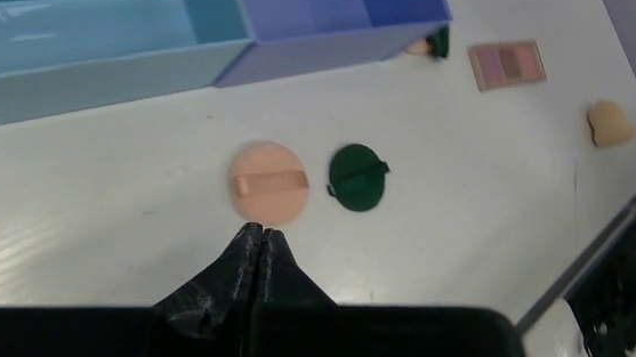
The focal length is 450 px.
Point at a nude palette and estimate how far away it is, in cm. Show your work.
Location: (501, 64)
Edges: (504, 43), (511, 84)
Span in the image = sqrt((511 - 504)^2 + (84 - 43)^2) = 42 px
Real span ≈ 4.5 cm
Distance from the camera = focal length * real span / span in the image = 450 * 4.5 / 42 = 48.2 cm
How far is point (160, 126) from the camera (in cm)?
28.8
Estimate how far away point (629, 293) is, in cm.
47.0
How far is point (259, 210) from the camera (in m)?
0.303
